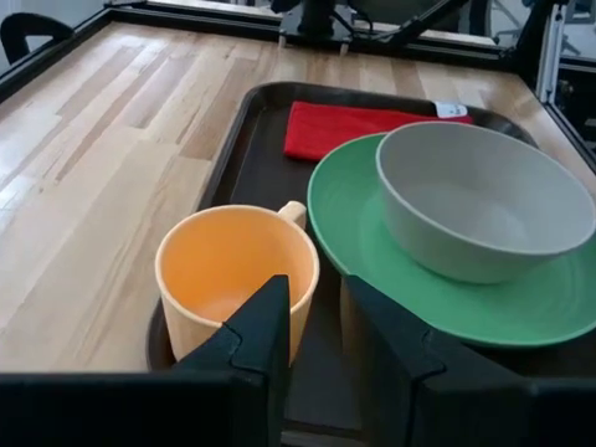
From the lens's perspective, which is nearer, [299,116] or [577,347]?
[577,347]

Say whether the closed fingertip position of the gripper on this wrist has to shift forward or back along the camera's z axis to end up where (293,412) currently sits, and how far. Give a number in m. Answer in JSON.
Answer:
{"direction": "forward", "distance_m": 0.136}

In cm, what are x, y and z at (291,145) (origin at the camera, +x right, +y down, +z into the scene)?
(-0.8, -8.7, 45.2)

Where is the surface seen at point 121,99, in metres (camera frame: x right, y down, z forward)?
(-0.227, -0.158, 0.505)

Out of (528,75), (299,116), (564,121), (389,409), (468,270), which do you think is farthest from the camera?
(528,75)

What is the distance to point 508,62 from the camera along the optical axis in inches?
27.78

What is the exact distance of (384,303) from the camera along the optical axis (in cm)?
8.7

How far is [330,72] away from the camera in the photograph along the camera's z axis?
636 mm

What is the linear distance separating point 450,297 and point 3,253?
1.168 ft

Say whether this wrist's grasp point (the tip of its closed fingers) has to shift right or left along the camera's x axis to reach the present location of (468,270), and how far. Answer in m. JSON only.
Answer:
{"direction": "right", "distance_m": 0.120}

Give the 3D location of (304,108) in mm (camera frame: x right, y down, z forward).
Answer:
(8, -147, 516)

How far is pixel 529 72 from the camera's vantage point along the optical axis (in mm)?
693

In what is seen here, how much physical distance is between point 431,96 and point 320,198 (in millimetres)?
356

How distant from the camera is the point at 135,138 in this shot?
0.446m

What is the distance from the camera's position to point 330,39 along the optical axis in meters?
0.689

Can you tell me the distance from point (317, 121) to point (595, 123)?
1.872 feet

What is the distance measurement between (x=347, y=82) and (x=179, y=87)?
0.248 meters

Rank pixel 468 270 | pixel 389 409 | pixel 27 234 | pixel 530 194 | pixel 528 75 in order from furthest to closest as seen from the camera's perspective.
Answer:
pixel 528 75, pixel 530 194, pixel 27 234, pixel 468 270, pixel 389 409

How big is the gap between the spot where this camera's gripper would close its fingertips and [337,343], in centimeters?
18.8

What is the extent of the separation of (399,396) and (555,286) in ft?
1.049

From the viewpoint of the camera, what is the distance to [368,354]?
8.8 cm

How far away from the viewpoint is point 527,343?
0.840ft

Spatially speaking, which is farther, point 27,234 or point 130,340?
point 27,234

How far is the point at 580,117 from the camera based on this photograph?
0.739 metres

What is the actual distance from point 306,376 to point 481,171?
0.263 m

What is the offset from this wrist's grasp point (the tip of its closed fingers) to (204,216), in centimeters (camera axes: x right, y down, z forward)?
(-6.1, -2.4, 12.3)

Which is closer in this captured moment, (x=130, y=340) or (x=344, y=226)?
(x=130, y=340)
